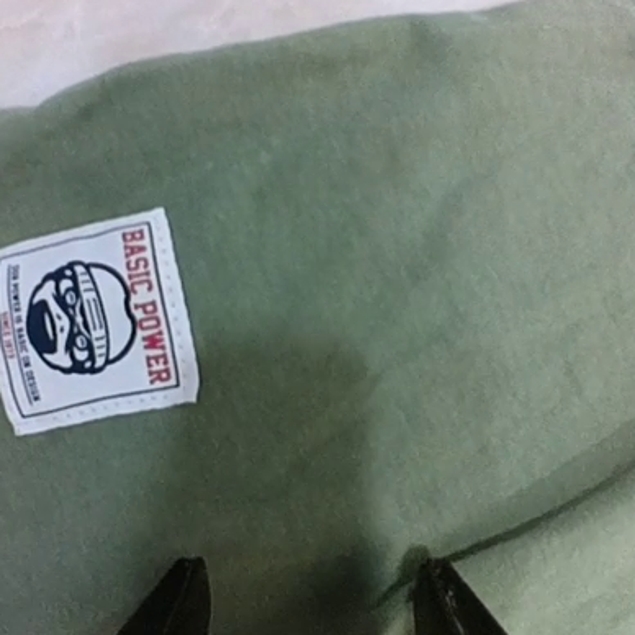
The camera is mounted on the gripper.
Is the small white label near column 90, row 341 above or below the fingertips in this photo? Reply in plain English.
The small white label near column 90, row 341 appears above the fingertips in the photo.
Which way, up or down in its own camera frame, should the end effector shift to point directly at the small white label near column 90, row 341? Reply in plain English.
It's up.
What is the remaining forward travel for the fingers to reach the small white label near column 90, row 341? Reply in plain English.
0.030 meters or so.
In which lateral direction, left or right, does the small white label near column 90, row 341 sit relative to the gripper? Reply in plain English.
Confirmed: left.
